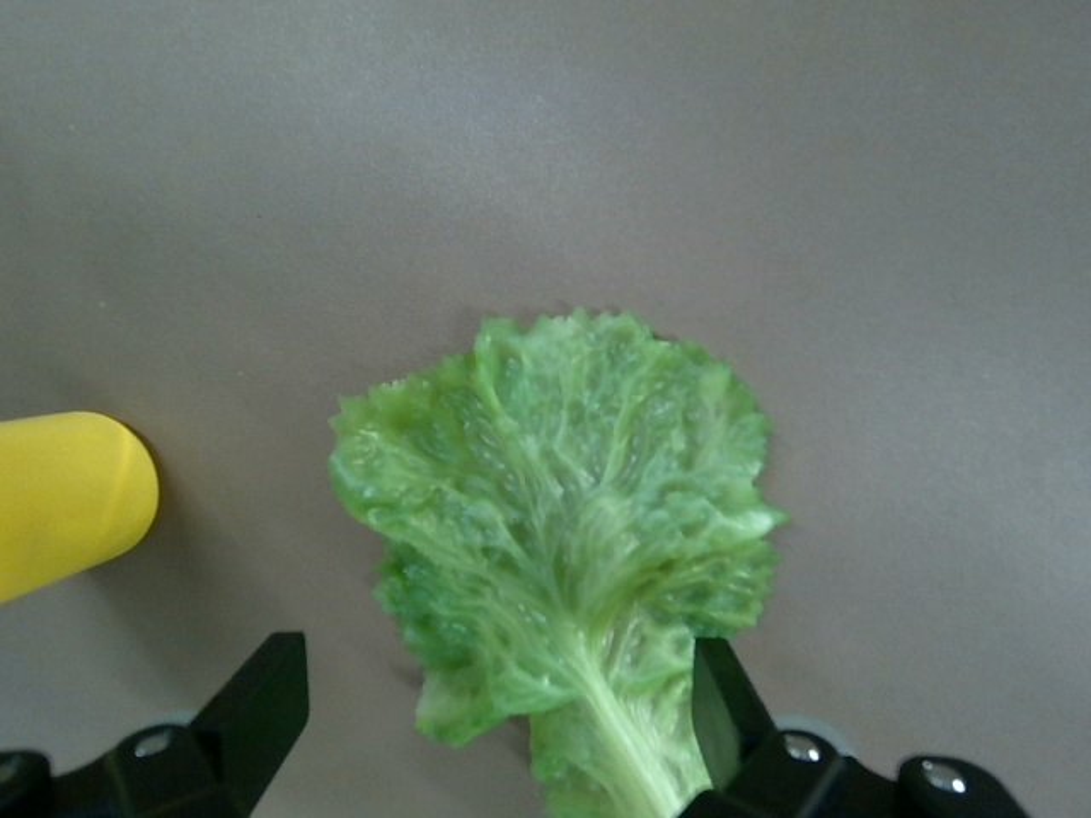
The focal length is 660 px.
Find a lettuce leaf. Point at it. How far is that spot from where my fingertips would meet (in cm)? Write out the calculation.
Where the fingertips would meet: at (506, 652), depth ≈ 16.4 cm
Lettuce leaf: at (551, 481), depth ≈ 16.9 cm
Forward = object depth - fingertip depth = 16.9 - 16.4 = 0.5 cm
Right of the fingertips ≈ 1.1 cm
Down from the fingertips ≈ -4.2 cm
Straight-line distance = √(forward² + right² + down²) = √(0.5² + 1.1² + (-4.2)²) = 4.4 cm
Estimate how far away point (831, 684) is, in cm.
18.0
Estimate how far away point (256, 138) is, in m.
0.188
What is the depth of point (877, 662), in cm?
17.8
